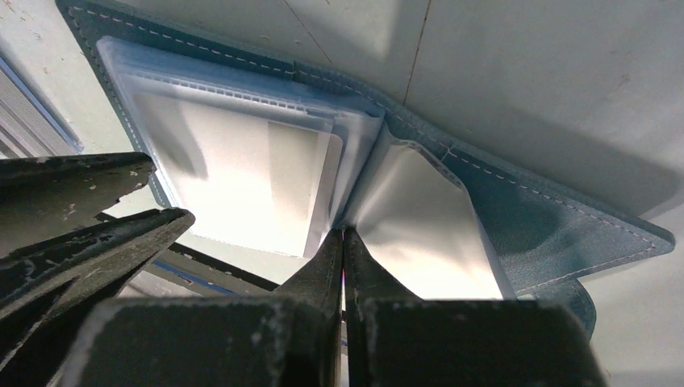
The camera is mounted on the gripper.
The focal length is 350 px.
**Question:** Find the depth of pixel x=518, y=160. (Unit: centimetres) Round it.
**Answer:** 9 cm

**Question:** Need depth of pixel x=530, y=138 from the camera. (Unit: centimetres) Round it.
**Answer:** 8 cm

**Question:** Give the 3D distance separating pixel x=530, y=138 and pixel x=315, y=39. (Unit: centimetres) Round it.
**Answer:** 6 cm

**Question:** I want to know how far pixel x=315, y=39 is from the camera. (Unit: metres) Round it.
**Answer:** 0.08 m

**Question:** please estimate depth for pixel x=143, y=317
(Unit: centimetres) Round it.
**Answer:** 3 cm

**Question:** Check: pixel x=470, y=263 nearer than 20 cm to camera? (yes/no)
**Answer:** yes

